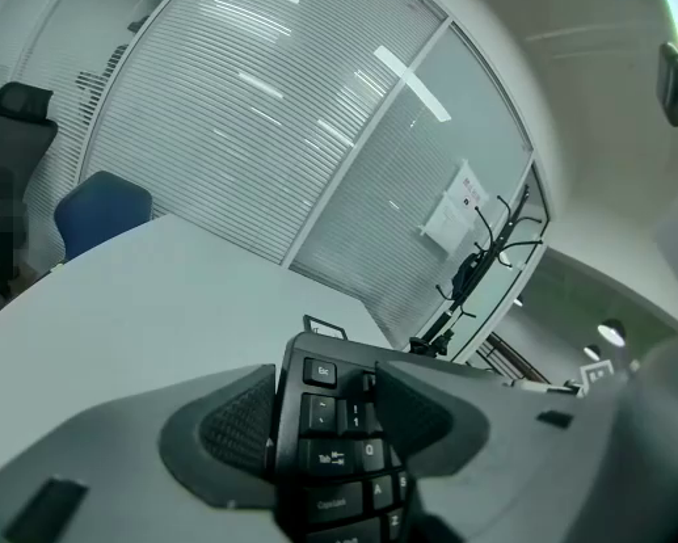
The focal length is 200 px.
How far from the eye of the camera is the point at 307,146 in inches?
26.98

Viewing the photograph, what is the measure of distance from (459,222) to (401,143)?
0.57 meters

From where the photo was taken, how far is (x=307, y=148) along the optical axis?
69.0cm

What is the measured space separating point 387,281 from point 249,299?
0.78m

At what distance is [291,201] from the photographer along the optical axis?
2.501 feet

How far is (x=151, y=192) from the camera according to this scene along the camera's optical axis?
1.828ft

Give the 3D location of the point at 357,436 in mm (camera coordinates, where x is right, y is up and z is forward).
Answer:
(12, -93, 94)

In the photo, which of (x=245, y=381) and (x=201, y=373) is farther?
(x=201, y=373)

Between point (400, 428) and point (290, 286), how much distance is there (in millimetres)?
681

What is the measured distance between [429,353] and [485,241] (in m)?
0.85

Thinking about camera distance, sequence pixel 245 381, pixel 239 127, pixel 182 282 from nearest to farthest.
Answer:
pixel 245 381 → pixel 182 282 → pixel 239 127

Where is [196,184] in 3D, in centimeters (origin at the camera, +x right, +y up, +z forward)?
(-55.2, 33.9, 61.3)

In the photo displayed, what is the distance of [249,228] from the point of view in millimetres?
758

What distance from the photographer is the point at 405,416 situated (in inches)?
3.29

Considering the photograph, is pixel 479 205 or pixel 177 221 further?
pixel 479 205

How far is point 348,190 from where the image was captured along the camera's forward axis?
820 mm

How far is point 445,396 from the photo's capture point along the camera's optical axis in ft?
0.23

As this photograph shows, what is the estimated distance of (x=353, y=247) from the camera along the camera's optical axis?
0.94 metres

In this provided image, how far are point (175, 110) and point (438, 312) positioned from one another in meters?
1.79

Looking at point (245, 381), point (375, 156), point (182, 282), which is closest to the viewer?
point (245, 381)

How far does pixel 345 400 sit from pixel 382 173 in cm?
90.6

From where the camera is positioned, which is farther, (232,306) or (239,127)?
(239,127)

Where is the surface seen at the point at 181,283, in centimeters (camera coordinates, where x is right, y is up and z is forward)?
(-36.8, -3.3, 38.3)
